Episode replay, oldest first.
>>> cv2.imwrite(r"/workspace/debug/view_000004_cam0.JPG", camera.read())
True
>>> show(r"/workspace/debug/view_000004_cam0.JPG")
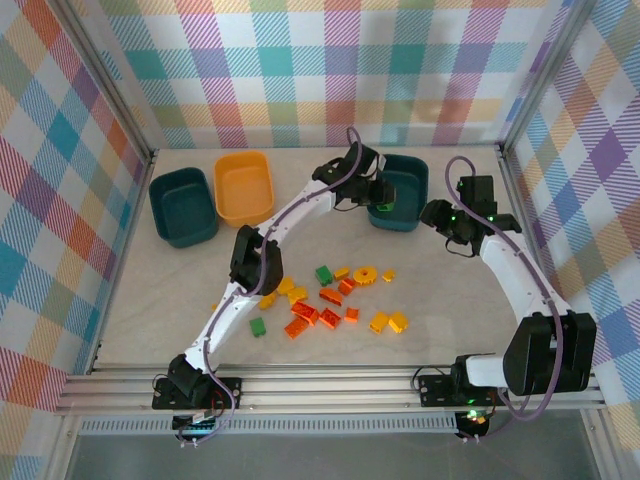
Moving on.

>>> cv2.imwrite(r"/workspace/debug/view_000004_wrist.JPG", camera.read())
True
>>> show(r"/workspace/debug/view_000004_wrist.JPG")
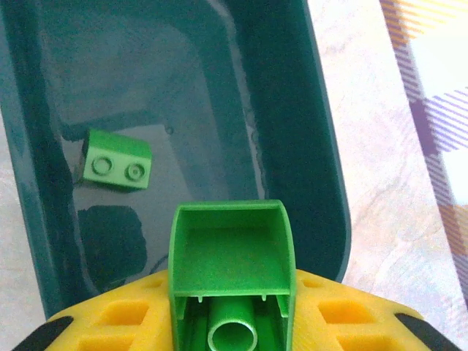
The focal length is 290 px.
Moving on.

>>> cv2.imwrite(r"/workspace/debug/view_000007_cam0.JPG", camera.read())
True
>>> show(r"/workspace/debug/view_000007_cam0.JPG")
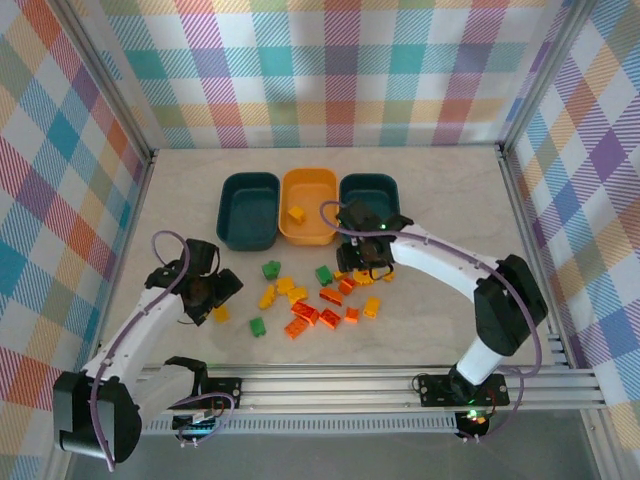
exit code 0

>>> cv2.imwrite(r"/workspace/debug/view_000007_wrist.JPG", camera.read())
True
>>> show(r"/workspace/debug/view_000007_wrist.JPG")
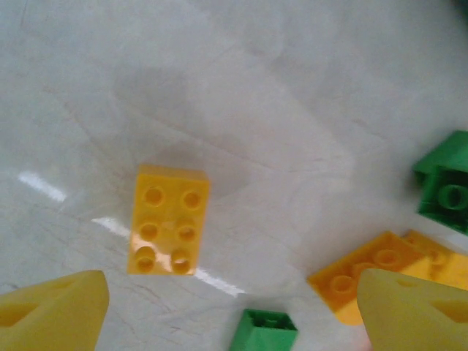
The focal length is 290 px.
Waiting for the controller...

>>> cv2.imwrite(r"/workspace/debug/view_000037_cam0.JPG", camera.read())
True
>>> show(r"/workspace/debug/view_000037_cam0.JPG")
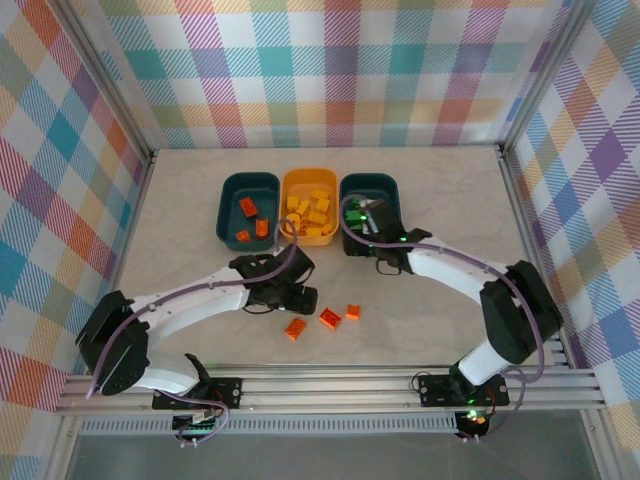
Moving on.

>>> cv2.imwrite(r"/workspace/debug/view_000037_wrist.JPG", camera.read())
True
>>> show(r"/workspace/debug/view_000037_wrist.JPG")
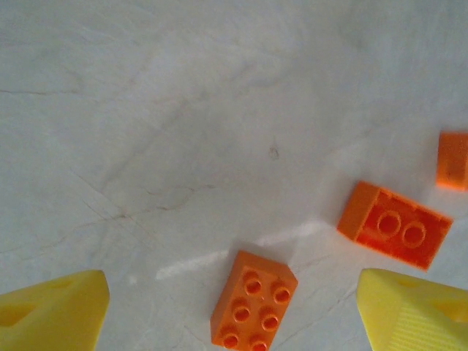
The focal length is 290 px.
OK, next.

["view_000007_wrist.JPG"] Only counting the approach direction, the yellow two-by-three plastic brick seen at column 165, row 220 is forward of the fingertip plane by 3.7 cm.
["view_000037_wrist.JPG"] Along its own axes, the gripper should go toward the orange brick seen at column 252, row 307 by 1.1 cm to the right and 5.6 cm down.
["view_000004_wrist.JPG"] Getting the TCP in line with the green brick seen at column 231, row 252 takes 0.0 cm to the left and 1.5 cm up.
